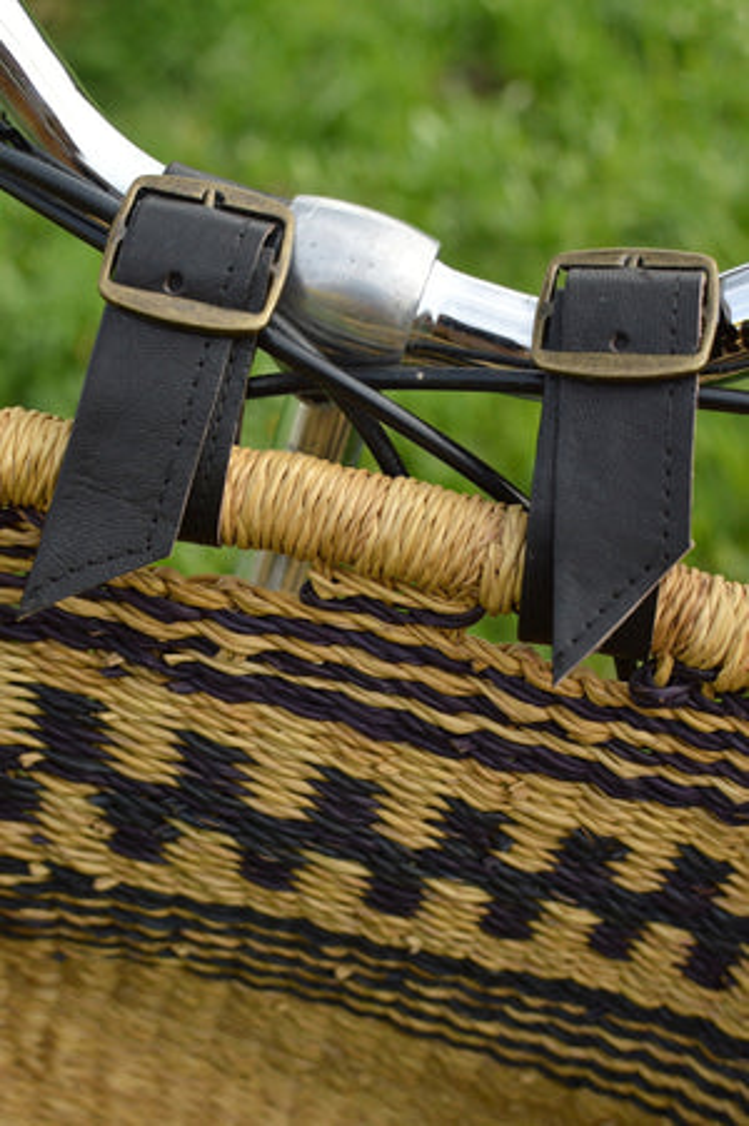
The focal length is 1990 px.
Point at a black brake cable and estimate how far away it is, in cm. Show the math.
Location: (385, 413)
Opposite edges: (263, 333), (525, 503)
Apparent span = √((525 − 263)² + (503 − 333)²) = 312 px
True span ≈ 7.6 cm
Distance from the camera = focal length × true span ÷ apparent span = 1990 × 7.6 ÷ 312 = 48.5 cm
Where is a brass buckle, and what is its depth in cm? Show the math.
Location: (188, 305)
Opposite edges: (101, 278), (293, 233)
Apparent span = √((293 − 101)² + (278 − 233)²) = 197 px
True span ≈ 4.6 cm
Distance from the camera = focal length × true span ÷ apparent span = 1990 × 4.6 ÷ 197 = 46.5 cm
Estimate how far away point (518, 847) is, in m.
0.546
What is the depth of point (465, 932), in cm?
57.6
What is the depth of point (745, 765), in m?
0.508
